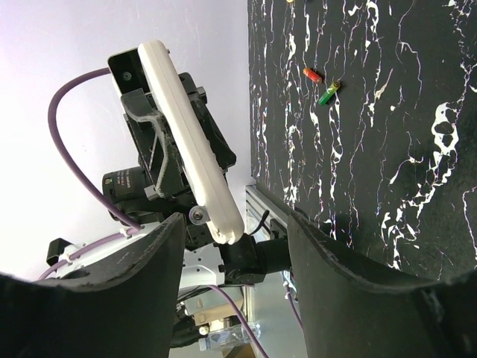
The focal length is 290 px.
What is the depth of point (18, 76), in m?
0.624
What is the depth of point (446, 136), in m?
0.246
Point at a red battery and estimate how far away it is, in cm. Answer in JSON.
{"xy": [308, 72], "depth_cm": 43.2}
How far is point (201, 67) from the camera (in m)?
0.715
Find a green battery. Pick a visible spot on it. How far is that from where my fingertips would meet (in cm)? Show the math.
Where the fingertips would meet: pixel (237, 220), depth ≈ 14.9 cm
Green battery: pixel (330, 91), depth ≈ 38.6 cm
Ahead = object depth - fingertip depth = 38.6 - 14.9 = 23.7 cm
Right of the fingertips ≈ 12.0 cm
Down from the fingertips ≈ -14.0 cm
Straight-line distance = sqrt(ahead^2 + right^2 + down^2) = sqrt(23.7^2 + 12.0^2 + (-14.0)^2) = 30.0 cm
